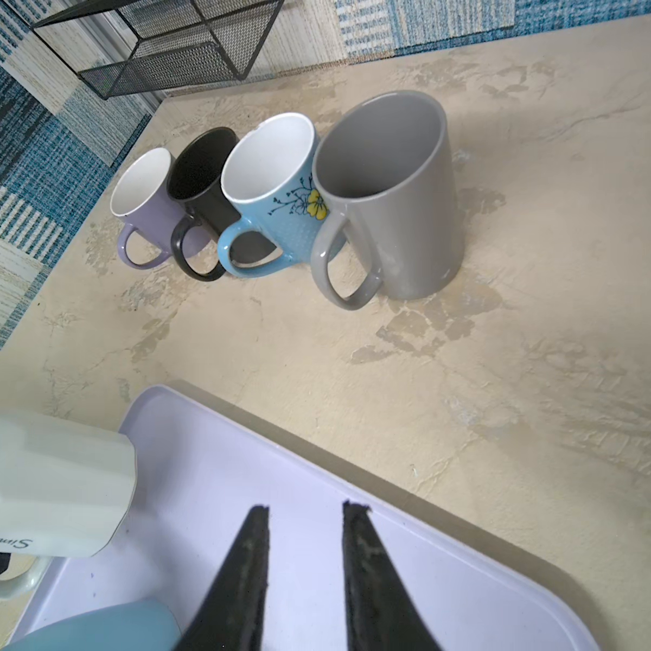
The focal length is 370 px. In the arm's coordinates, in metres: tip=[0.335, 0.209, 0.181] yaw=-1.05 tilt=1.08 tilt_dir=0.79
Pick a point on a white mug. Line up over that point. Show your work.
White mug: pixel (17, 484)
Going straight down, the gripper lands at: (421, 545)
Offset right in the picture ~ -0.213 m
Offset up in the picture ~ 0.030 m
Picture right, in the arm's axes = (cos(yaw), sin(yaw)) = (cos(-1.05), sin(-1.05)) = (0.498, -0.867)
Picture up, in the arm's axes = (-sin(yaw), cos(yaw)) = (0.867, 0.498)
Move = offset right * picture right + offset up * picture up = -0.213 * (0.498, -0.867) + 0.030 * (0.867, 0.498) = (-0.080, 0.200) m
New position = tip + move = (0.335, 0.209) + (-0.080, 0.200) = (0.255, 0.409) m
Distance to move = sqrt((-0.080)**2 + 0.200**2) = 0.215 m
Lined up before the move (within 0.02 m)? 0.215 >= 0.02, so no
